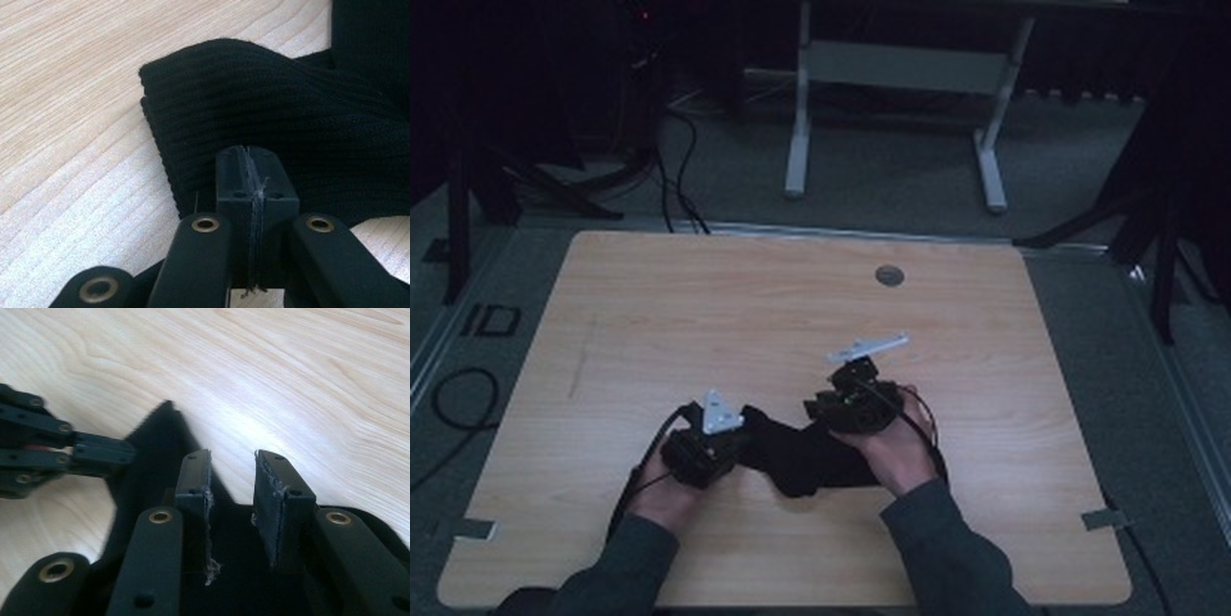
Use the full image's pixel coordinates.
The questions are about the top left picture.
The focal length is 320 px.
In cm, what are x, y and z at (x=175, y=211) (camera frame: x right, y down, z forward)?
(-1.0, 2.0, 11.3)

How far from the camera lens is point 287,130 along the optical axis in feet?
0.319

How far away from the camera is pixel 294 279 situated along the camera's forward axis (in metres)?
0.072

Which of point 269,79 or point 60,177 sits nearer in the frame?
point 269,79

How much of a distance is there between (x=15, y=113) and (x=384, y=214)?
0.474 ft

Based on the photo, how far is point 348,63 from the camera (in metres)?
0.125

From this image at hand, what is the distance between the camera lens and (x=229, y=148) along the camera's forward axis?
0.097 meters

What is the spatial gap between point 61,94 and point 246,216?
0.341 ft

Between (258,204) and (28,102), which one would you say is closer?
(258,204)

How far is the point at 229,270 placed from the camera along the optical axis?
0.060 m

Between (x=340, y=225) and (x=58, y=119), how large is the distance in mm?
114

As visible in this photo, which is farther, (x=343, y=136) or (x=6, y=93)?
(x=6, y=93)

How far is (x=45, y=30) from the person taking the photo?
156 mm

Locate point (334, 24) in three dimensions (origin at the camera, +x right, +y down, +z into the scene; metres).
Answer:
(0.061, -0.060, 0.149)

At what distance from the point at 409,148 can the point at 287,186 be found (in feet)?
0.151

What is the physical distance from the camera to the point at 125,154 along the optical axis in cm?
12.6

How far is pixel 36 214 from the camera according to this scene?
116mm
